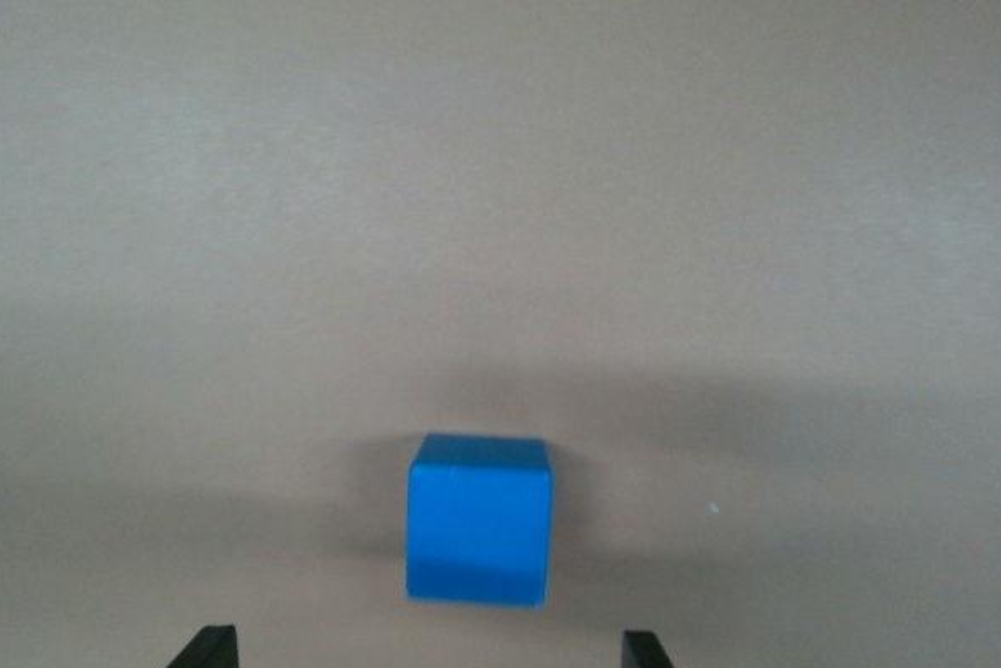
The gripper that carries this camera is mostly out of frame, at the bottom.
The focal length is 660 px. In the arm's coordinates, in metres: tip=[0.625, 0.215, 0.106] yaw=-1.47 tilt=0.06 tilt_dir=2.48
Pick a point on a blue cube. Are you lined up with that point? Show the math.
Blue cube: pixel (479, 542)
Going straight down, the gripper lands at: (453, 554)
Offset right in the image: about 0.008 m
Offset up in the image: about 0.004 m
Image right, in the arm's axes = (cos(yaw), sin(yaw)) = (cos(-1.47), sin(-1.47)) = (0.101, -0.995)
Image up, in the arm's axes = (-sin(yaw), cos(yaw)) = (0.995, 0.101)
Move = offset right * image right + offset up * image up = 0.008 * (0.101, -0.995) + 0.004 * (0.995, 0.101) = (0.005, -0.008) m
New position = tip + move = (0.625, 0.215) + (0.005, -0.008) = (0.630, 0.207) m
Length of the move = sqrt(0.005^2 + (-0.008)^2) = 0.009 m
Lined up (within 0.02 m)? 0.009 < 0.02, so yes
